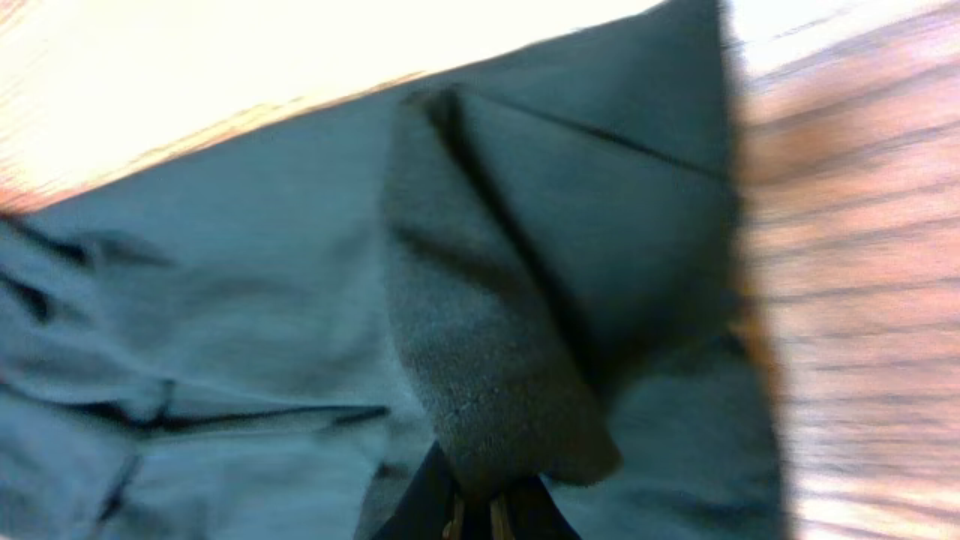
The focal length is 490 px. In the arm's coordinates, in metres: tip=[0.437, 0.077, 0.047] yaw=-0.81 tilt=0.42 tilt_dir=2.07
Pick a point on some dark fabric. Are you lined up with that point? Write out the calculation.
Dark fabric: pixel (417, 270)
Spot straight below the gripper: (547, 337)
Offset right in the picture ≈ -0.030 m
Offset up in the picture ≈ 0.022 m
Picture right, in the arm's axes = (cos(yaw), sin(yaw)) = (cos(-0.81), sin(-0.81)) = (0.689, -0.724)
Picture up, in the arm's axes = (-sin(yaw), cos(yaw)) = (0.724, 0.689)
Move = offset right × picture right + offset up × picture up = -0.030 × (0.689, -0.724) + 0.022 × (0.724, 0.689) = (-0.005, 0.037) m
Goal = tip + move = (0.437, 0.077) + (-0.005, 0.037) = (0.432, 0.114) m
Length of the move = √((-0.005)² + 0.037²) = 0.037 m
Lined up (within 0.02 m)? 0.037 ≥ 0.02, so no
